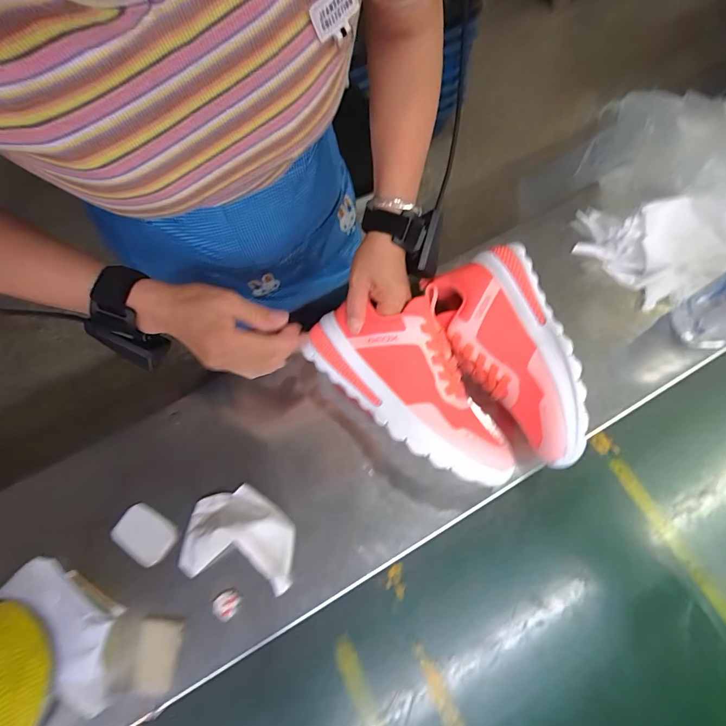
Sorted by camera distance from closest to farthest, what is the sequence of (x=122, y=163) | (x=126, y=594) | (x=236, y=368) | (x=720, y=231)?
(x=122, y=163) < (x=236, y=368) < (x=126, y=594) < (x=720, y=231)

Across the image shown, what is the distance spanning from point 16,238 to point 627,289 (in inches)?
24.39

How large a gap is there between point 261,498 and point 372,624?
0.166 metres

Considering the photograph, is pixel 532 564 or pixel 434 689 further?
pixel 532 564

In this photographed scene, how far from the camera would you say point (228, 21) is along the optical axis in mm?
198

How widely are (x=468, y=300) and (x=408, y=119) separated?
177mm

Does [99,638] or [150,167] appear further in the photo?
[99,638]

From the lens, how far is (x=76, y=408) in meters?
1.405

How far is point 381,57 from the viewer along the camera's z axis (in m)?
0.329

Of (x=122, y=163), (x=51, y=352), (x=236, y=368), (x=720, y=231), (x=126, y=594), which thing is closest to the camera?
(x=122, y=163)

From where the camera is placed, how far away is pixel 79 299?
312mm

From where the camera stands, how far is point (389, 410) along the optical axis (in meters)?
0.341

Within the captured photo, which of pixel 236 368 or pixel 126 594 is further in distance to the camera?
pixel 126 594

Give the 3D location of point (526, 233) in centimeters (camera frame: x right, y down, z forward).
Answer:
(24.0, -19.1, 55.8)

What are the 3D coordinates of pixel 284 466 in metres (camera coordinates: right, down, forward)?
(-0.085, 0.112, 0.413)

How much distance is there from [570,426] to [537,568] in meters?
0.165

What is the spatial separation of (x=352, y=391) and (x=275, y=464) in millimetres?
131

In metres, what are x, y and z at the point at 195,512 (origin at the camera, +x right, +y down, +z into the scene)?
(-0.174, 0.155, 0.393)

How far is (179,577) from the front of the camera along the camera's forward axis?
0.378 meters

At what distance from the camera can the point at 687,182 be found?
461 mm

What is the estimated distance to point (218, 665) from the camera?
1.130 feet

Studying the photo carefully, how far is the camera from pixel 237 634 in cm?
35.3

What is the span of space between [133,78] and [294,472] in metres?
0.342
